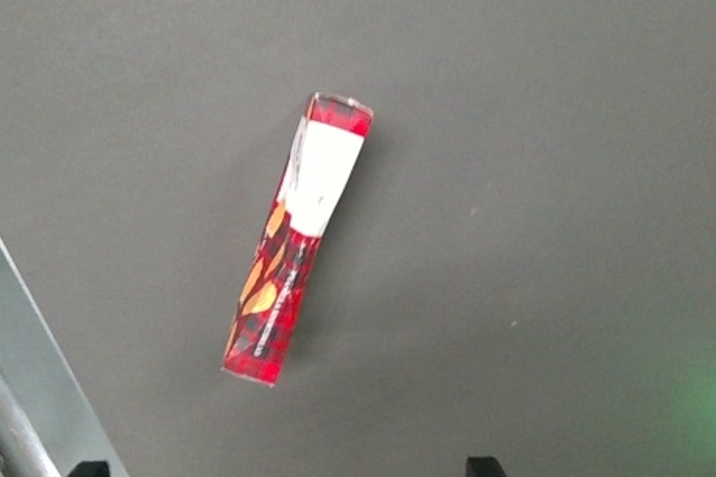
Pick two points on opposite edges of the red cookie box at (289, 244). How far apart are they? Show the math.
Actual span ≈ 21.1 cm
Opposite edges: (241, 378), (344, 98)
Apparent span = sqrt((344 - 241)^2 + (378 - 98)^2) = 298 px
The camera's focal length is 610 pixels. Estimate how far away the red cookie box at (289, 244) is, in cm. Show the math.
Depth = focal length * actual span / apparent span = 610 * 21.1 / 298 = 43.2 cm
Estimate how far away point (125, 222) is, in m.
0.514
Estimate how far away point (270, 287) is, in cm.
42.7
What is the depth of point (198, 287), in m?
0.533
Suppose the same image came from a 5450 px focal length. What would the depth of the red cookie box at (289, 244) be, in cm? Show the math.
Depth = focal length * actual span / apparent span = 5450 * 21.1 / 298 = 385.9 cm
